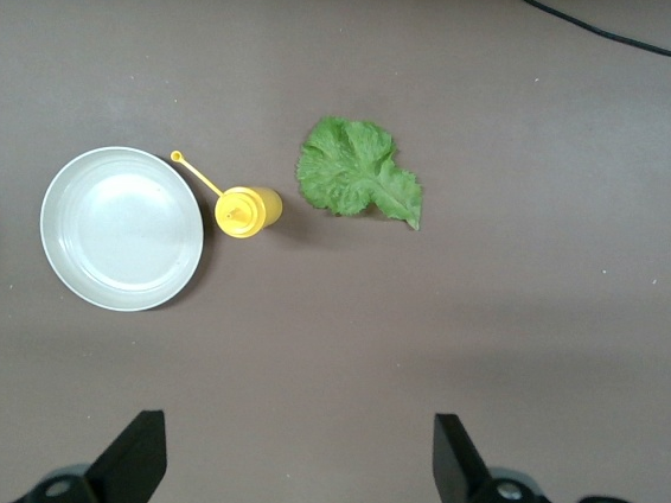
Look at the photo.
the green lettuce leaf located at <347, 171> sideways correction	right 3.1 cm
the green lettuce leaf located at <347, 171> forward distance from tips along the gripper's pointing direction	40.0 cm
